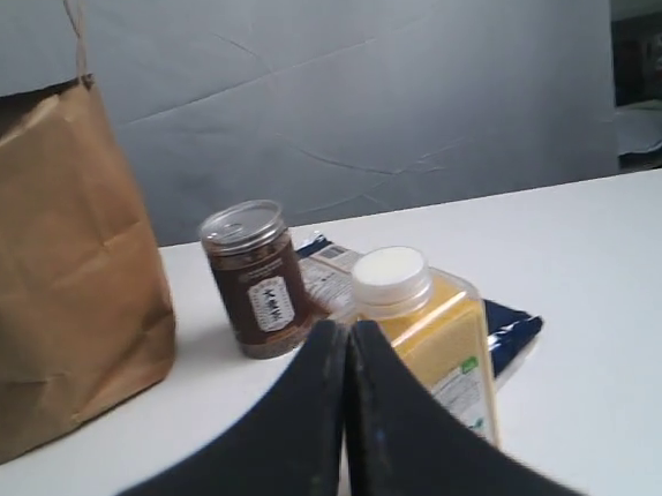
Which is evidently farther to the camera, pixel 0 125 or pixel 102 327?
pixel 0 125

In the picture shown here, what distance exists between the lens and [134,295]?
1.638ft

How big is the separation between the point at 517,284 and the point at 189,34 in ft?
1.91

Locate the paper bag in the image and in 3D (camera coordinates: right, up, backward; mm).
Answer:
(55,268), at (-208, -15, -436)

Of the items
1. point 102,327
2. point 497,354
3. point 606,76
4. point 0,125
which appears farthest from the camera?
point 606,76

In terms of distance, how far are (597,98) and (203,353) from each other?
0.64 m

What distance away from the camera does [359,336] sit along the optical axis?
107 millimetres

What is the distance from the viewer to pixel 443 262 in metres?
0.58

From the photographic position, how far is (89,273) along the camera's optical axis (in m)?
0.46

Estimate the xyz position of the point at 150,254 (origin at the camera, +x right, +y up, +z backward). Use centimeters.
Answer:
(-16.4, -0.6, -52.1)

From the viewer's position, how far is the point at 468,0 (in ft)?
2.45

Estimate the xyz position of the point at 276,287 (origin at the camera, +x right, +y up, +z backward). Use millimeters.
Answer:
(-46, -34, -482)

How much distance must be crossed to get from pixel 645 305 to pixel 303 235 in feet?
1.23

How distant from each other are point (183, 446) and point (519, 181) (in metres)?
0.64

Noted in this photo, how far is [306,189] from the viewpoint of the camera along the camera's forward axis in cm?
90.2

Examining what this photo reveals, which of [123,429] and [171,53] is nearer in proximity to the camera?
[123,429]

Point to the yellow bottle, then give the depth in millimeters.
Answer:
(433, 336), 280 millimeters

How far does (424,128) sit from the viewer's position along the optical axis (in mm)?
833

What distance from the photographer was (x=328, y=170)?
88.1 centimetres
